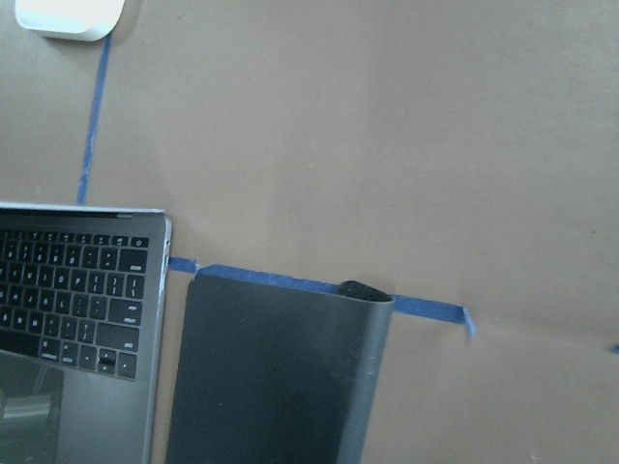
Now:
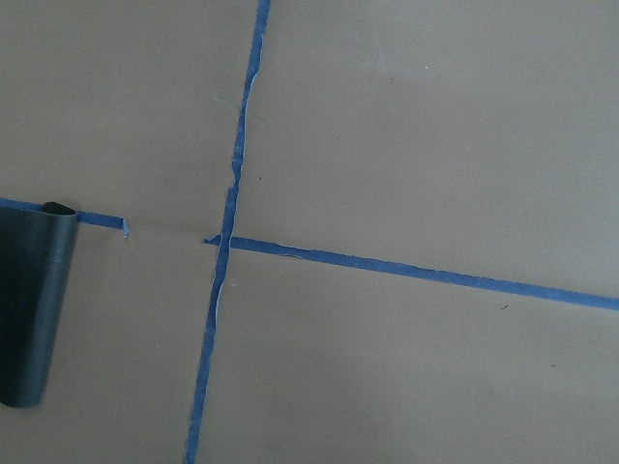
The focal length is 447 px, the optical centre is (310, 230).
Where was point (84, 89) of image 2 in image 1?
[398, 120]
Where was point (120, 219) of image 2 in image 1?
[458, 309]
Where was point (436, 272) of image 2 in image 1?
out of view
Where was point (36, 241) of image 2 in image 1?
[336, 339]
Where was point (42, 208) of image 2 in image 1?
[338, 290]
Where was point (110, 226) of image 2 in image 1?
[442, 319]
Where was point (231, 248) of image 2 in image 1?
out of view
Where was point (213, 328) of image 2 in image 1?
out of view
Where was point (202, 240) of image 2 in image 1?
[611, 346]
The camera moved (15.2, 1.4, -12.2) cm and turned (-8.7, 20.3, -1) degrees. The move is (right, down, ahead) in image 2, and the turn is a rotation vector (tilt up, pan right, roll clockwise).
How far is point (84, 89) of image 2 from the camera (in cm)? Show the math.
Same point in image 1: (398, 120)
Lens distortion: small
With the camera's turn undone = (398, 120) rotated by (8.7, -20.3, 1) degrees = (241, 45)
Disparity in x = 241 − 84 = 157 px
Pixels from centre = 241 − 310 = -69 px
Depth = (focal length × move right − pixels from centre × move ahead) / disparity = (447 × 15.2 − (-69) × (-12.2)) / 157 = (6794.4 − 841.8) / 157 = 5952.6 / 157 = 37.9 cm
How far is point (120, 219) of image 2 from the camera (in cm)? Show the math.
Same point in image 1: (458, 309)
Lens distortion: small
With the camera's turn undone = (458, 309) rotated by (8.7, -20.3, 1) degrees = (293, 239)
Disparity in x = 293 − 120 = 173 px
Pixels from centre = 293 − 310 = -17 px
Depth = (focal length × move right − pixels from centre × move ahead) / disparity = (447 × 15.2 − (-17) × (-12.2)) / 173 = (6794.4 − 207.4) / 173 = 6587 / 173 = 38.1 cm
